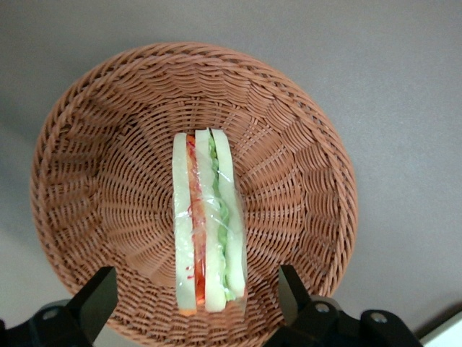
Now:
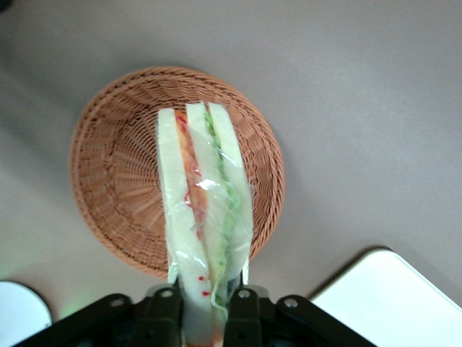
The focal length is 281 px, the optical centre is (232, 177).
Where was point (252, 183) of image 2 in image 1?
[299, 215]
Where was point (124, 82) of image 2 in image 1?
[111, 69]
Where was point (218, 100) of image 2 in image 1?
[256, 94]
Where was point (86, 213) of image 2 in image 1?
[59, 262]
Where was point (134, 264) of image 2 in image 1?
[129, 333]
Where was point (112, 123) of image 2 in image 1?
[95, 132]
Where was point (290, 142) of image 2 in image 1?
[354, 157]
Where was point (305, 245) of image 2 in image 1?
[369, 299]
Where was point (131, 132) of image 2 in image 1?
[123, 144]
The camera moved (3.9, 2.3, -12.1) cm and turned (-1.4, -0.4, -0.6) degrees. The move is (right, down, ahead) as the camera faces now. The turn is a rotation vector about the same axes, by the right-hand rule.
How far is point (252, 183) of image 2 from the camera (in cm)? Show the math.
Match in image 1: (299, 215)
Lens distortion: small
Without the rotation = (299, 215) rotated by (1.4, 0.4, 0.6) degrees = (301, 209)
Parallax in x = 301 - 252 = 49 px
Pixels from centre = 301 - 232 = 69 px
Depth = (focal length · move right - pixels from centre · move ahead) / parallax = (281 · 3.9 - 69 · (-12.1)) / 49 = (1095.9 - (-834.9)) / 49 = 1930.8 / 49 = 39.4 cm
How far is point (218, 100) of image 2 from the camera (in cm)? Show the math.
Match in image 1: (256, 94)
Lens distortion: small
Without the rotation = (256, 94) rotated by (1.4, 0.4, 0.6) degrees = (259, 87)
Parallax in x = 259 - 218 = 41 px
Pixels from centre = 259 - 232 = 27 px
Depth = (focal length · move right - pixels from centre · move ahead) / parallax = (281 · 3.9 - 27 · (-12.1)) / 41 = (1095.9 - (-326.7)) / 41 = 1422.6 / 41 = 34.7 cm
